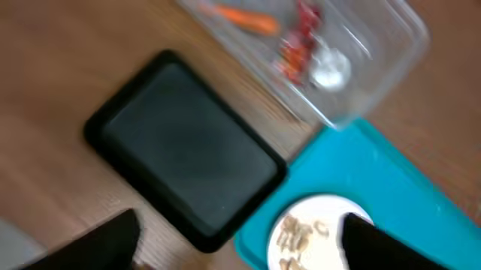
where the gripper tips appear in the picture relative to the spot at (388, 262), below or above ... above
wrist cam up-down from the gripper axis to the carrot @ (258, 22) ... up by 0.063 m
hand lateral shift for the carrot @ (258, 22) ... right by 0.026 m
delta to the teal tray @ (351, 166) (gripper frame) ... right by 0.189 m, down by 0.159 m, forward by 0.281 m
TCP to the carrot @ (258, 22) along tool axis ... 0.334 m
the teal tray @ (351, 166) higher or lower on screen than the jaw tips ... higher
